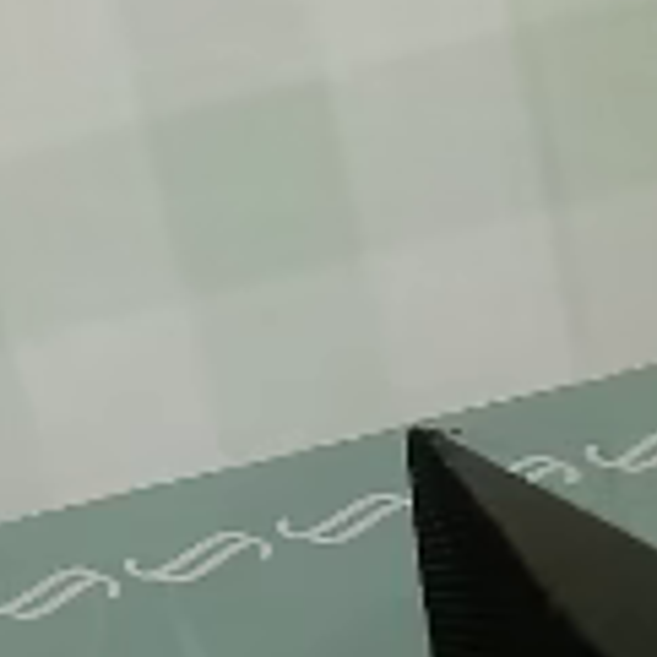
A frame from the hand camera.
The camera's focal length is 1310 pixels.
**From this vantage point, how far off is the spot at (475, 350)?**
around 285 mm

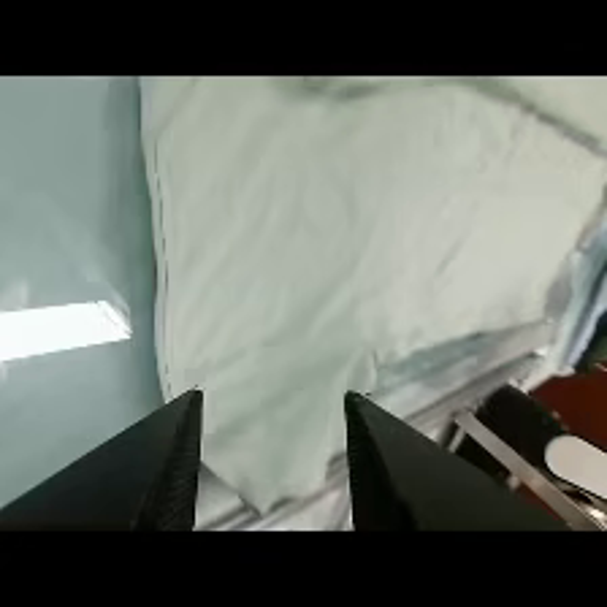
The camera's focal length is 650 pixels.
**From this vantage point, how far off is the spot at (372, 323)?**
around 465 mm

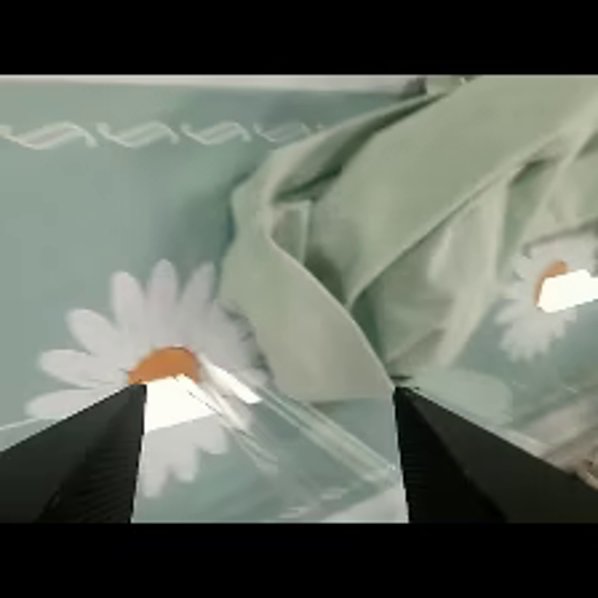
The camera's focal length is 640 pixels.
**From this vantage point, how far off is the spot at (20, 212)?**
around 227 mm

